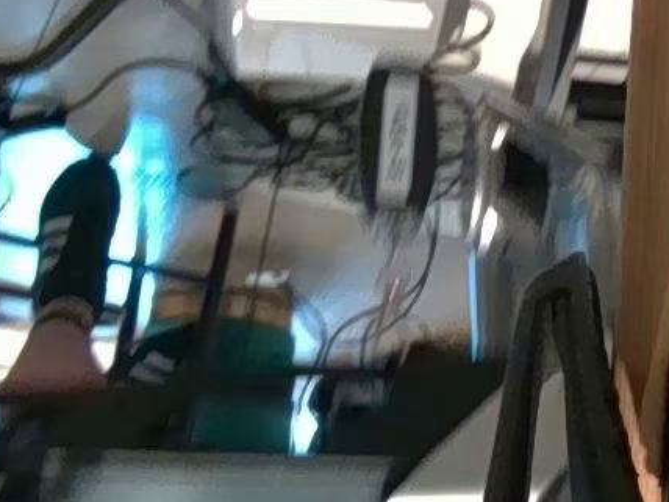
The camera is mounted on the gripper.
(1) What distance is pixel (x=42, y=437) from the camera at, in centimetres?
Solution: I'd say 33.6 centimetres.
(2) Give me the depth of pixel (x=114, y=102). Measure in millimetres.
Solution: The camera is 1375 millimetres from pixel (x=114, y=102).
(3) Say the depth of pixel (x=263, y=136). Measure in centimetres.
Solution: That's 139.3 centimetres.
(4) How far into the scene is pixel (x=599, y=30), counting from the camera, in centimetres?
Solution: I'd estimate 67.0 centimetres.
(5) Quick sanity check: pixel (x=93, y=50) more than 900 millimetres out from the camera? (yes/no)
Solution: yes
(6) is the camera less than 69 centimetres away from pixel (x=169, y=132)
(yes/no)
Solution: no
